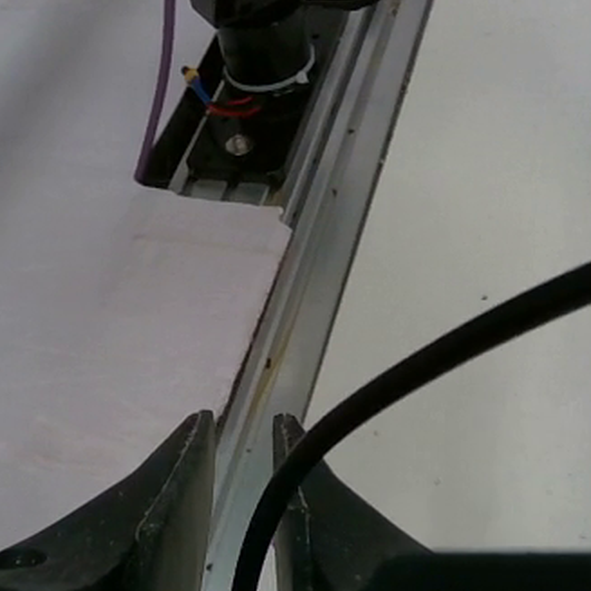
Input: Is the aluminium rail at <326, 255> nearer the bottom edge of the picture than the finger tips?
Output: no
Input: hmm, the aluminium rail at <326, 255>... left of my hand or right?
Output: right
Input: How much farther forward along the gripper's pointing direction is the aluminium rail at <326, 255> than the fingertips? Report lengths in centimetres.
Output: 23.2
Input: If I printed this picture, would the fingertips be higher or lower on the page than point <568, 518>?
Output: higher
